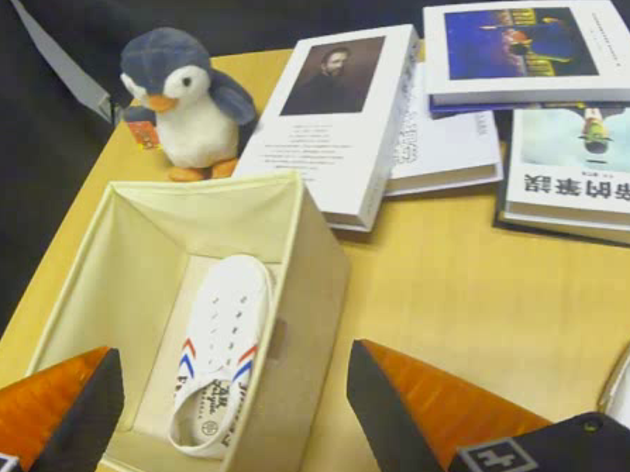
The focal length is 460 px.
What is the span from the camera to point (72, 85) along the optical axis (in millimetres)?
1047

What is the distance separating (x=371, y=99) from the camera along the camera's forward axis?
47.8 centimetres

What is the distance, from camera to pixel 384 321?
1.467 ft

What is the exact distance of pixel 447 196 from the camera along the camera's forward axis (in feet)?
1.63

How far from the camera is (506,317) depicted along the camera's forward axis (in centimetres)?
40.8

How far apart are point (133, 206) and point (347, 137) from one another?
0.23 metres

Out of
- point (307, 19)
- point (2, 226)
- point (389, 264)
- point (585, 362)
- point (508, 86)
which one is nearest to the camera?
point (585, 362)

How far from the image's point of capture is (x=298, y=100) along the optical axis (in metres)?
0.53

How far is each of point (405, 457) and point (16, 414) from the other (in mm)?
99

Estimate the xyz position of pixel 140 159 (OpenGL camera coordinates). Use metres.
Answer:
(-0.284, 0.140, -0.708)

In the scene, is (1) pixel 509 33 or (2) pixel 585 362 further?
(1) pixel 509 33

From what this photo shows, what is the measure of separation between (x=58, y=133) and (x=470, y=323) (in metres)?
1.04

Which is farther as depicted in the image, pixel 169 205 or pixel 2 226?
pixel 2 226

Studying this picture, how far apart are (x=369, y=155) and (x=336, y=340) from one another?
8.21 inches

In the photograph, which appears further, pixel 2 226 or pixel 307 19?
pixel 2 226

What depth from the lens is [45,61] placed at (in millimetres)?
934

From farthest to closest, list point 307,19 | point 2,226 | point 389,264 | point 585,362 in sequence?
point 2,226 > point 307,19 > point 389,264 > point 585,362

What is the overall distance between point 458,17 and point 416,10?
0.716 ft

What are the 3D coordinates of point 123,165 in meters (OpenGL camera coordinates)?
(-0.318, 0.131, -0.716)

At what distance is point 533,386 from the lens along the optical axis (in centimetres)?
36.5

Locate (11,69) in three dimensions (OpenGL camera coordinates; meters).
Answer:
(-0.696, 0.429, -0.838)

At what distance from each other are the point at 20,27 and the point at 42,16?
7.0 centimetres

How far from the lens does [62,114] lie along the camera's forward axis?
1.00 metres
